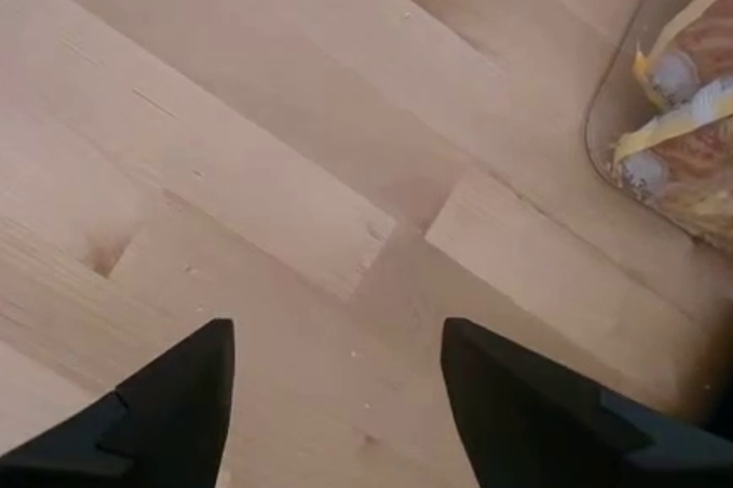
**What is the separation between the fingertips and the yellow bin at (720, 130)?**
0.228 m in a straight line.

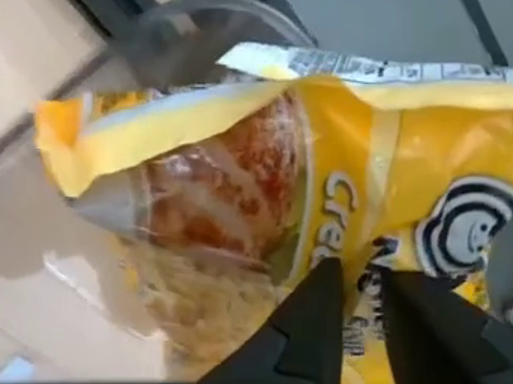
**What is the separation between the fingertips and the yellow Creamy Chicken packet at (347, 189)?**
0.026 m in a straight line.

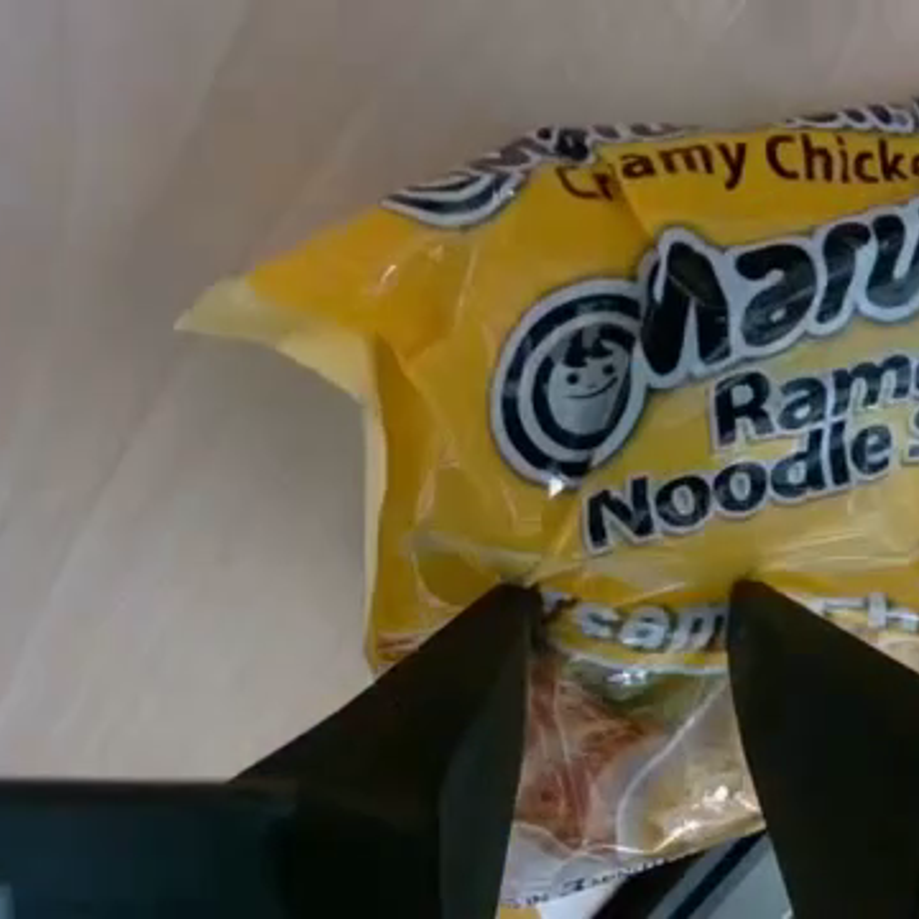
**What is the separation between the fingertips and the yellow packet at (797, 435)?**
0.033 m in a straight line.

